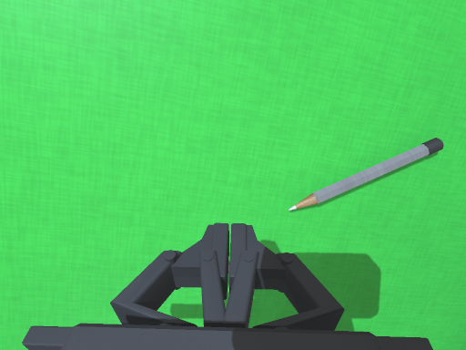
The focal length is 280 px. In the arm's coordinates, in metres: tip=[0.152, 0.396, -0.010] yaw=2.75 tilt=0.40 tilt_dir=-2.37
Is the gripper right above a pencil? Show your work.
Pencil: at (371, 173)
Spot straight below the gripper: (221, 199)
Offset right in the image ≈ 0.092 m
Offset up in the image ≈ 0.016 m
Image right, in the arm's axes = (cos(yaw), sin(yaw)) = (cos(2.75), sin(2.75)) = (-0.924, 0.382)
Image up, in the arm's axes = (-sin(yaw), cos(yaw)) = (-0.382, -0.924)
Move = offset right · image right + offset up · image up = 0.092 · (-0.924, 0.382) + 0.016 · (-0.382, -0.924) = (-0.091, 0.020) m
Goal = tip + move = (0.152, 0.396) + (-0.091, 0.020) = (0.061, 0.416) m
Distance to move = √((-0.091)² + 0.020²) = 0.093 m
Lined up (within 0.02 m)? 0.093 ≥ 0.02, so no
